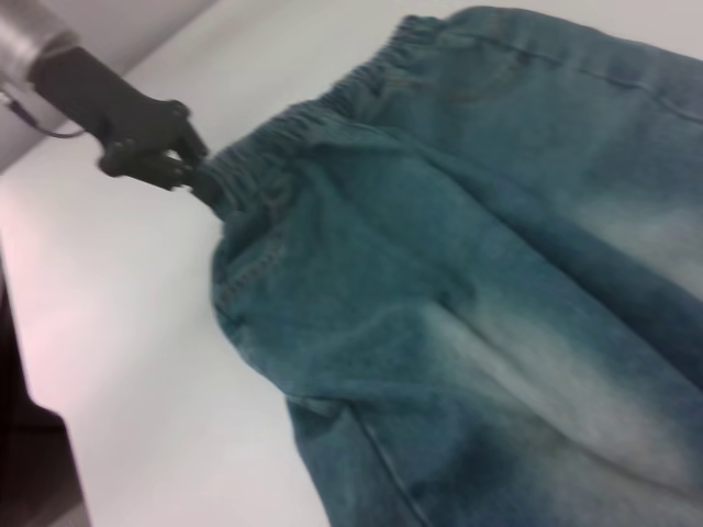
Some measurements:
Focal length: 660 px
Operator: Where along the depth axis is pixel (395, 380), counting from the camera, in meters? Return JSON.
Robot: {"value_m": 0.361}
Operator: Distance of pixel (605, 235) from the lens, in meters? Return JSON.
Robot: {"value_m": 0.367}
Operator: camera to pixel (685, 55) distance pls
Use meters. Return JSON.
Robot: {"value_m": 0.426}
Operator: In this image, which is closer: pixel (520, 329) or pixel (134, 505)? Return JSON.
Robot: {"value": "pixel (520, 329)"}
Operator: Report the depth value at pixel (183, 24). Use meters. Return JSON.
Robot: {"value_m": 0.803}
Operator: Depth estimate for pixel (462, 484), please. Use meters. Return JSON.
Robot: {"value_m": 0.316}
